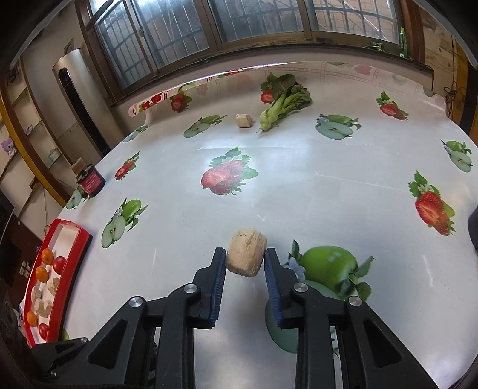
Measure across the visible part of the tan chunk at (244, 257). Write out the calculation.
Real size ~ 3.2 cm
Edge pixels: (240, 275), (252, 229)
Apparent size = sqrt((252 - 240)**2 + (275 - 229)**2) = 48 px
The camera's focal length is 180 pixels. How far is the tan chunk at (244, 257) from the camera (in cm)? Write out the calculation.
Depth = focal length * real size / apparent size = 180 * 3.2 / 48 = 12.0 cm
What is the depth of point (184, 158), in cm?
28.5
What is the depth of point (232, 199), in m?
0.200
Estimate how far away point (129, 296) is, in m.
0.151
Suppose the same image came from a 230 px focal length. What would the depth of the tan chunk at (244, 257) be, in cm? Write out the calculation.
Depth = focal length * real size / apparent size = 230 * 3.2 / 48 = 15.3 cm
